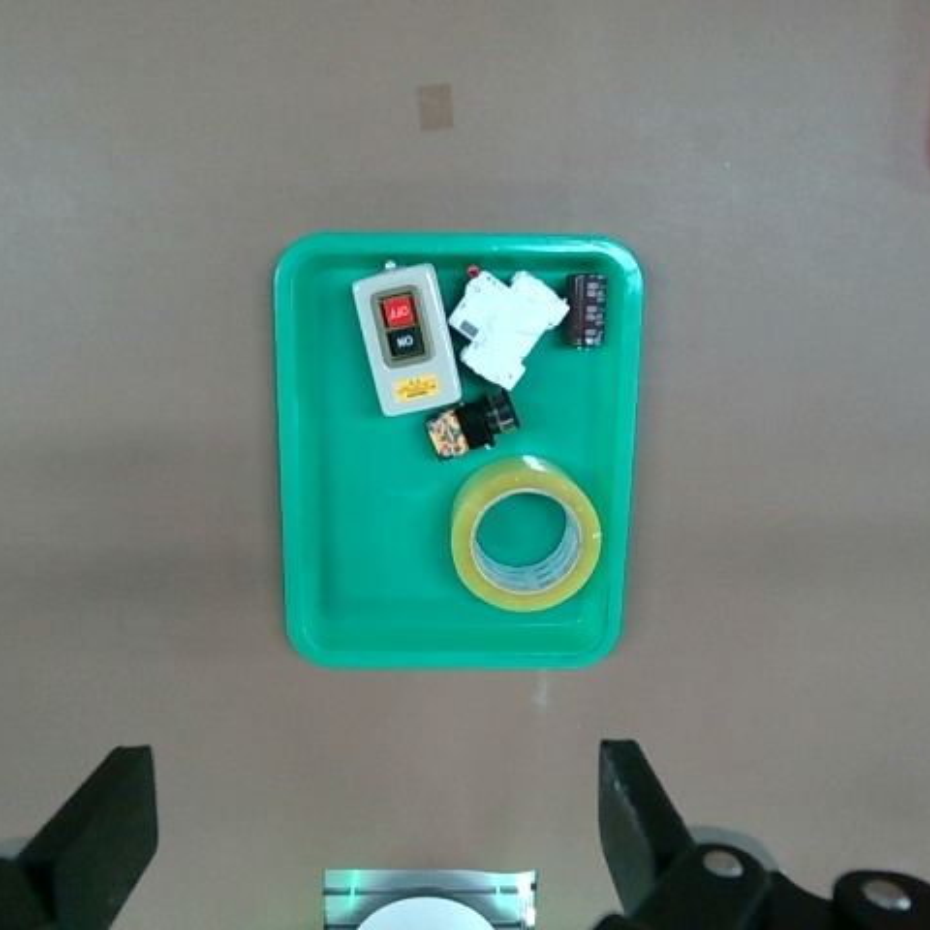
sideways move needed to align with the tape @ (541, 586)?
Right 0.096 metres.

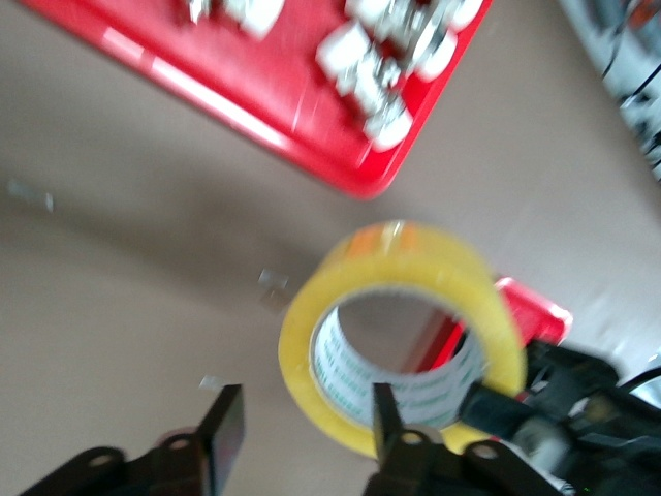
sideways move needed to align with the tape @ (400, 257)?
Right 0.047 metres.

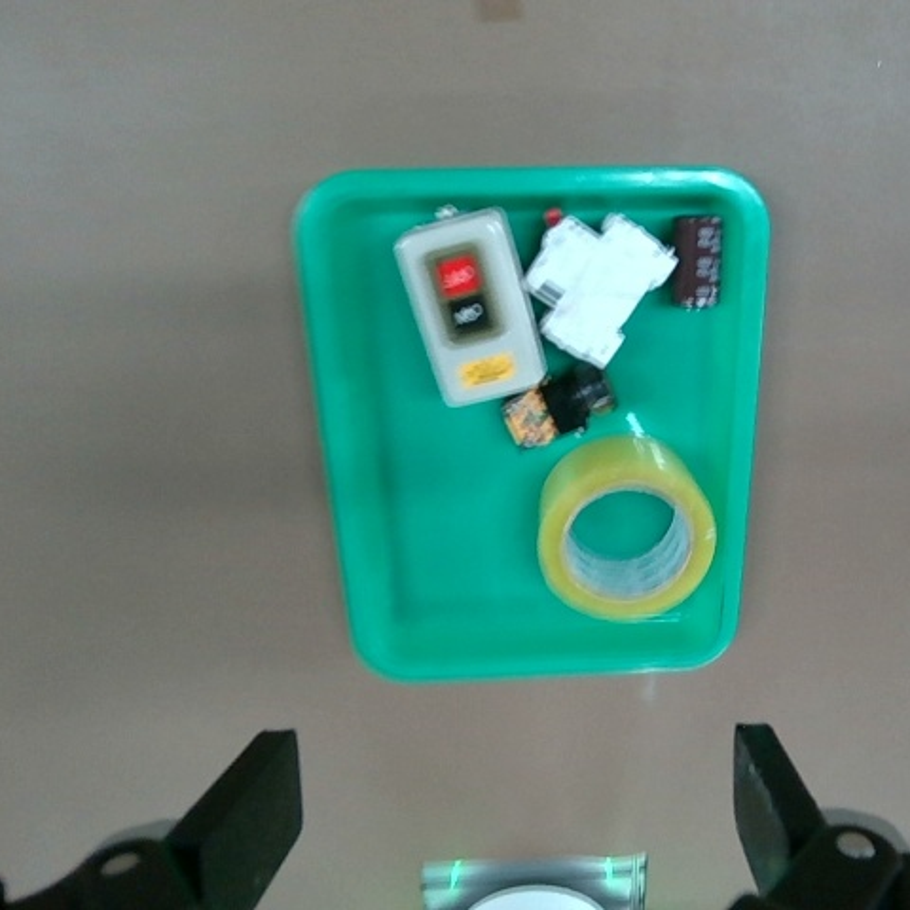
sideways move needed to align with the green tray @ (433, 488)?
Left 0.079 metres.

